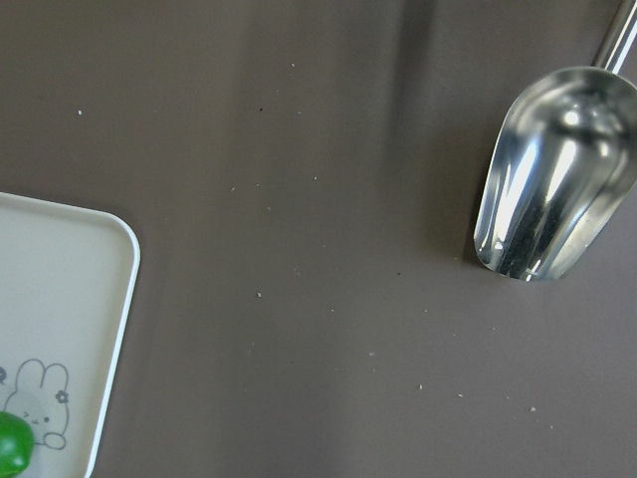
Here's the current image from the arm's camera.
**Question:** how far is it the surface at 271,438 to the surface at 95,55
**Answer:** Best guess: 33.7 centimetres.

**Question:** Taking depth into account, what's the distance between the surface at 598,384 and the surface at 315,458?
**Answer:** It's about 21.2 centimetres.

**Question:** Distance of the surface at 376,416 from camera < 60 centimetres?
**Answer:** Yes.

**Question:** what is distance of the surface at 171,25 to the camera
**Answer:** About 37.7 centimetres.

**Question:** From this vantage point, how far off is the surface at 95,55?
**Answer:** Maybe 37.9 centimetres.

